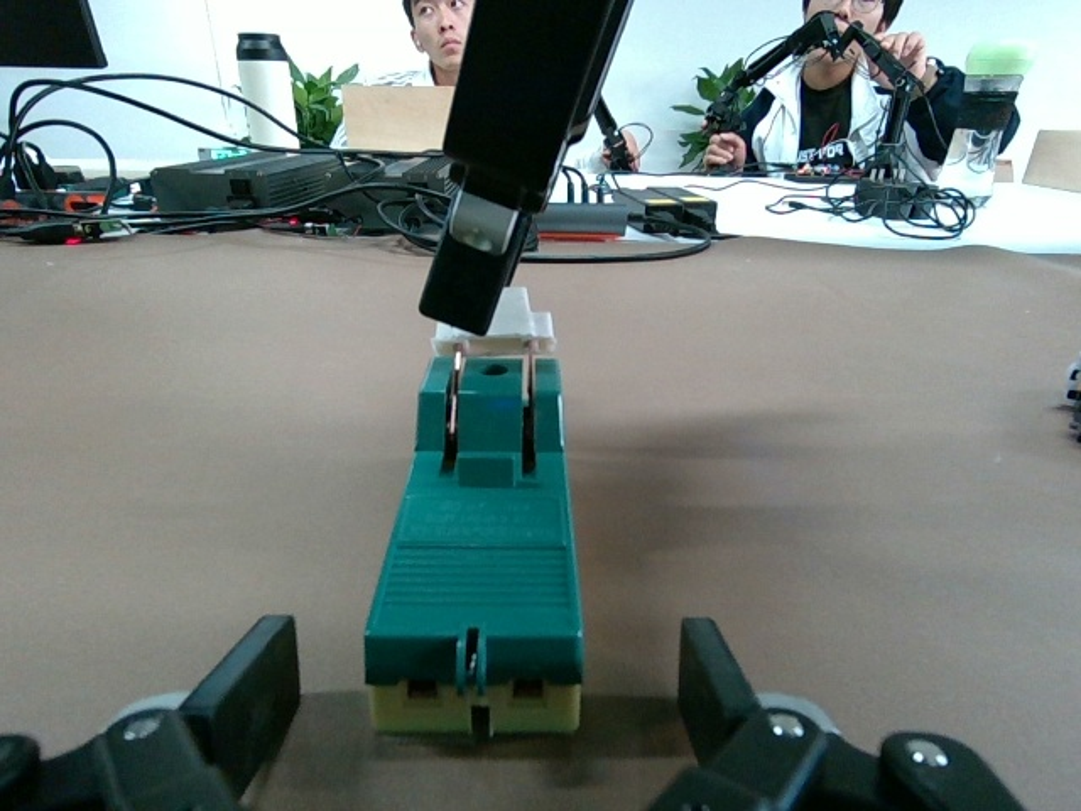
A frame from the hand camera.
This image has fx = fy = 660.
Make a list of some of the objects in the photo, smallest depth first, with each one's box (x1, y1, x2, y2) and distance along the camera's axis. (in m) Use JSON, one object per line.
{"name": "clear water bottle", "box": [936, 42, 1032, 206], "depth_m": 0.866}
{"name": "white tumbler", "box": [236, 32, 299, 149], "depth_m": 0.919}

